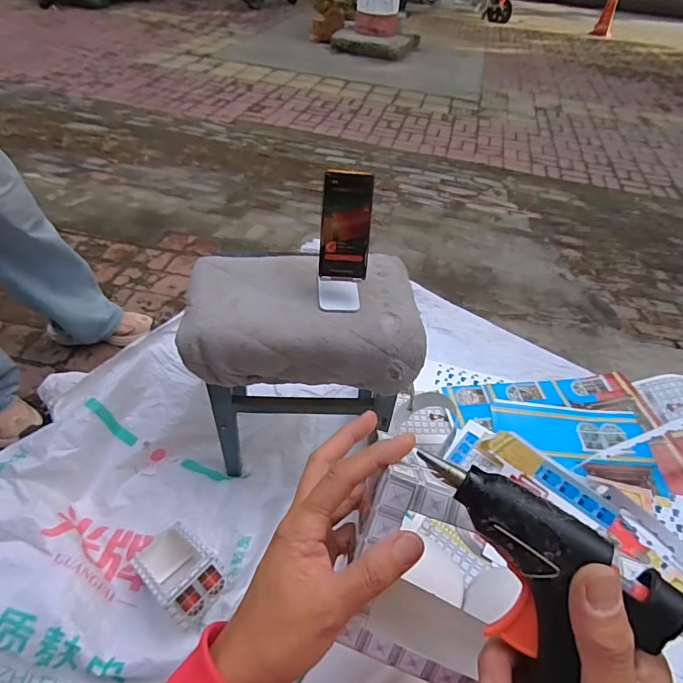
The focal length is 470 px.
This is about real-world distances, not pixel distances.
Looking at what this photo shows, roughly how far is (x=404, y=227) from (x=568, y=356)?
81.7cm

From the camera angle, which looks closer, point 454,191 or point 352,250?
point 352,250

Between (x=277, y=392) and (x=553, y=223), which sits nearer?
(x=277, y=392)

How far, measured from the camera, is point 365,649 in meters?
0.257

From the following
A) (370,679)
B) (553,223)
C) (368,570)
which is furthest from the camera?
(553,223)

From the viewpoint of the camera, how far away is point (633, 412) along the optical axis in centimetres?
111.3

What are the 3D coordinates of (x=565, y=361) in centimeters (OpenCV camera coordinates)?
(58.3, 5.2, 121.7)

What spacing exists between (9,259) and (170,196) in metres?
0.980

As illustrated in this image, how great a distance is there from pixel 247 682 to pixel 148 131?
2.602 m

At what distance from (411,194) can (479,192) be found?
38.6cm

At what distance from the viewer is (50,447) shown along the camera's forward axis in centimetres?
89.2

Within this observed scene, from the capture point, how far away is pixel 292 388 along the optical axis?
3.838ft

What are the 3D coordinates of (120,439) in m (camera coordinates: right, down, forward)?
(-0.456, 0.202, 0.968)

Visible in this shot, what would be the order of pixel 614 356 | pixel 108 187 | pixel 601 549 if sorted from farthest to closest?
1. pixel 108 187
2. pixel 614 356
3. pixel 601 549

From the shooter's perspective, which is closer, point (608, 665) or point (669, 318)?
point (608, 665)

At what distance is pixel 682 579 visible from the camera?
0.847 meters

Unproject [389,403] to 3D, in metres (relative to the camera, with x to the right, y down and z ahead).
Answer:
(0.088, 0.114, 0.863)

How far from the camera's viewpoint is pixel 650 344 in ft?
4.391

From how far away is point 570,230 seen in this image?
6.830ft

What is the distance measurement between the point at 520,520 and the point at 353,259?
1.760 ft

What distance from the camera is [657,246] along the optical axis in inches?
76.39

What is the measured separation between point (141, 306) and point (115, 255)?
0.272 meters

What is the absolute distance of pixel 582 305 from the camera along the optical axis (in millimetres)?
1492
